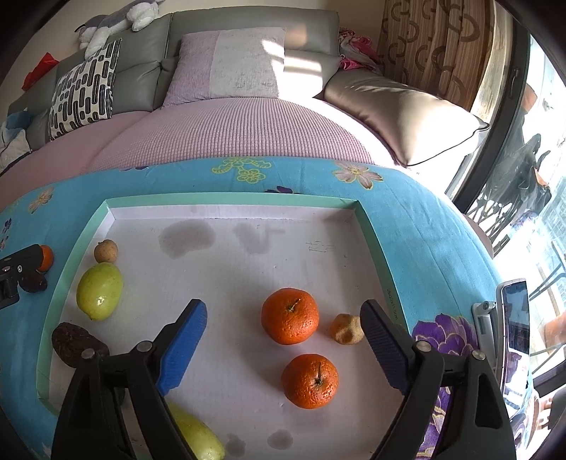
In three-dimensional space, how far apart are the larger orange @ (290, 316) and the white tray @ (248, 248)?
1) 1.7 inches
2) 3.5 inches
2
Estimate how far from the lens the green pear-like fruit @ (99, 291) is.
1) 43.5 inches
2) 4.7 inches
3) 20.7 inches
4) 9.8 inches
2
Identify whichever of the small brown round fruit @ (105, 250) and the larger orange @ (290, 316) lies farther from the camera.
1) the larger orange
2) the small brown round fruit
2
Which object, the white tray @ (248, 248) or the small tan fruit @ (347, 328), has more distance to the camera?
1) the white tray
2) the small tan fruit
1
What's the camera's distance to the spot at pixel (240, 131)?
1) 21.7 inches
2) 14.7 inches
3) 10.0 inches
2
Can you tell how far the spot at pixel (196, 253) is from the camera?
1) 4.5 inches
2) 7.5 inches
2
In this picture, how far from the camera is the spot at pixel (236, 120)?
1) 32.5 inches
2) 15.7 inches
2
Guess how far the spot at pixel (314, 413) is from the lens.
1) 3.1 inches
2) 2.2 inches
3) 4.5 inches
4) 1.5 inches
3
